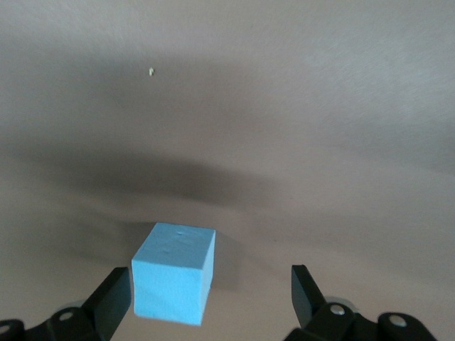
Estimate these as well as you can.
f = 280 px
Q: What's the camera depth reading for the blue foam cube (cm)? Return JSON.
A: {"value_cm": 20.7}
